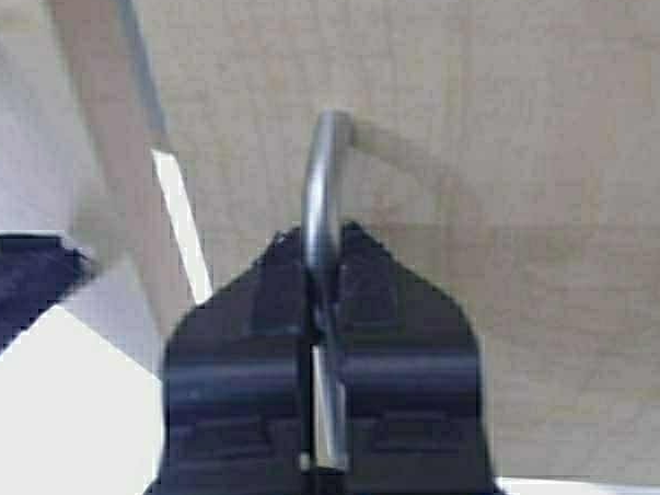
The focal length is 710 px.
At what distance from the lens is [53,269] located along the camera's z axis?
300 millimetres

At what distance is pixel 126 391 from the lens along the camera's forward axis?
2.056 feet

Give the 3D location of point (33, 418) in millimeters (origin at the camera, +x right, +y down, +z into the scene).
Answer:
(-254, 147, 615)

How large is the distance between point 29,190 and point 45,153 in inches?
2.16

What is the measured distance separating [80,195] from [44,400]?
16.37 inches

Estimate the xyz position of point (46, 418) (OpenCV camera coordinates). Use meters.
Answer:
(-0.242, 0.147, 0.614)

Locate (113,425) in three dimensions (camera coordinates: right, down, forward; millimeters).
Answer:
(-183, 151, 605)

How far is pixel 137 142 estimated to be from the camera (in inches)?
9.99

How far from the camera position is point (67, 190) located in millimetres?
279

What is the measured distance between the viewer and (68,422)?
61.0cm

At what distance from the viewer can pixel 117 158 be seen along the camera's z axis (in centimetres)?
24.7

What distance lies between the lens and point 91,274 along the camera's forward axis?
0.32 meters

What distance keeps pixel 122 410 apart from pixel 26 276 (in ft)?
1.16

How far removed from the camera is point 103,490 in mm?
564

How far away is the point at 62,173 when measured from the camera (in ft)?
0.89
